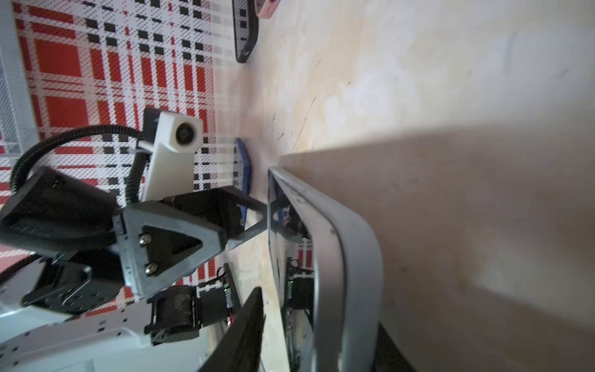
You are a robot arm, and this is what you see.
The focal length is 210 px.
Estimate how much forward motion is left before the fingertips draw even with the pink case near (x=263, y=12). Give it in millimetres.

Looking down the gripper's axis, the fingertips are behind the pink case by 158 mm.

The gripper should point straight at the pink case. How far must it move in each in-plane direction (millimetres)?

Lining up the fingers on the pink case means moving them 30 mm left and 128 mm up.

